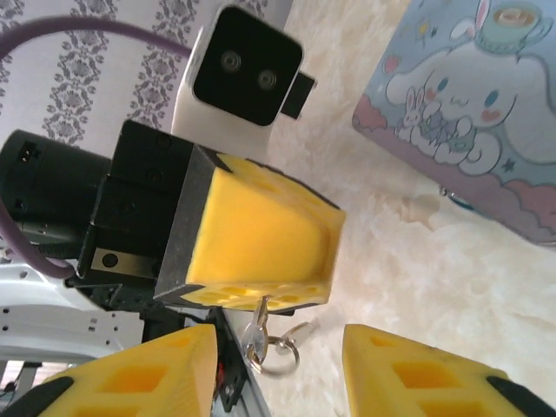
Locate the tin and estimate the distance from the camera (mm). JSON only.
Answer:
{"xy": [468, 95], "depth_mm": 172}

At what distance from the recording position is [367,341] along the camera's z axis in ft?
0.26

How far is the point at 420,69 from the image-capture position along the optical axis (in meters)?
0.21

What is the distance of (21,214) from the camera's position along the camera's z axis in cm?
17.6

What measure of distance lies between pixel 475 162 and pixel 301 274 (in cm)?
11.9

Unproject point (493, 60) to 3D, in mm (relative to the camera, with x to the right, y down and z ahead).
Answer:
(104, -73, 163)

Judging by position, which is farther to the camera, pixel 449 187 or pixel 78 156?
pixel 78 156

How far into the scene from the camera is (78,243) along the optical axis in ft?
0.68

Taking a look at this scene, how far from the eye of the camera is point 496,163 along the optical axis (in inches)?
5.91

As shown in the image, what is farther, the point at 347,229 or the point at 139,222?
the point at 347,229

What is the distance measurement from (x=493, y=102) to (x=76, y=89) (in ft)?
2.34

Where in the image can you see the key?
(258, 333)

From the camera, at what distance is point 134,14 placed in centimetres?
64.7

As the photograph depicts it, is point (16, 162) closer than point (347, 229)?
Yes

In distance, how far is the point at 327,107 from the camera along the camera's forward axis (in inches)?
17.84

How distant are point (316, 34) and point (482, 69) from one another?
43.6 cm

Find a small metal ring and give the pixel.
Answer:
(280, 356)

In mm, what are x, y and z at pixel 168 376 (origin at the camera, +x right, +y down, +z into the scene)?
(-21, 32, 66)

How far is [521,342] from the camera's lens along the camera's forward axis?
18.9 centimetres

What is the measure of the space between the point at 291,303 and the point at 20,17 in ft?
2.46
